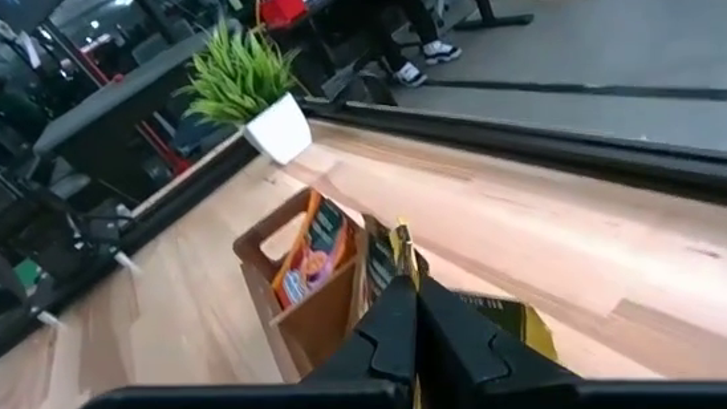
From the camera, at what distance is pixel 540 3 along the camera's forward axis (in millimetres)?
2826

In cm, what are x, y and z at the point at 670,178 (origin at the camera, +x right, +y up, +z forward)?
(16.5, 1.4, 22.3)

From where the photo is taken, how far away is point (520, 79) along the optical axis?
2153mm

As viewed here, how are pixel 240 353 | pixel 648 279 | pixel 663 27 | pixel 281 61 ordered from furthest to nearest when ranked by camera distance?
pixel 663 27 → pixel 281 61 → pixel 240 353 → pixel 648 279

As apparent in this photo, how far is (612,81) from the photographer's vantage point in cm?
173.0

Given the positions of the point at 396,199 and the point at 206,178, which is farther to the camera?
the point at 206,178

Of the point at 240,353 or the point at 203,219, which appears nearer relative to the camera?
the point at 240,353

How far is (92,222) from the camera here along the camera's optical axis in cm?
59.6

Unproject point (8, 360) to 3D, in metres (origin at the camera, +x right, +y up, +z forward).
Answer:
(-0.412, -0.181, 0.502)

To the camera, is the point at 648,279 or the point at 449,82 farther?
the point at 449,82

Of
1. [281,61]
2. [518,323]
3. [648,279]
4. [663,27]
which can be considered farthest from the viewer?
[663,27]

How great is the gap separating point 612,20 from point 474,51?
2.685ft

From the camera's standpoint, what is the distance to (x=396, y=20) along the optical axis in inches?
136.65

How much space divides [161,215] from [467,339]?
0.589 metres

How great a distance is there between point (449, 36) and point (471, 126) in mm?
3118

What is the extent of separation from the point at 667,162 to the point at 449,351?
218mm

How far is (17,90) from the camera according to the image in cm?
311.6

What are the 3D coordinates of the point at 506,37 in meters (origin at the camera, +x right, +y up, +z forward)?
(0.889, 1.034, 2.664)

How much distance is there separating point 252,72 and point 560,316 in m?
0.412

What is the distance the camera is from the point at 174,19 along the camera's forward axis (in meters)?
1.210

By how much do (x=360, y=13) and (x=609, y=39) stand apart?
5.707ft

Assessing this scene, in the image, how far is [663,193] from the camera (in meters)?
0.226

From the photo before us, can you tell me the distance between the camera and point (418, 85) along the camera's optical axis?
2.769 m
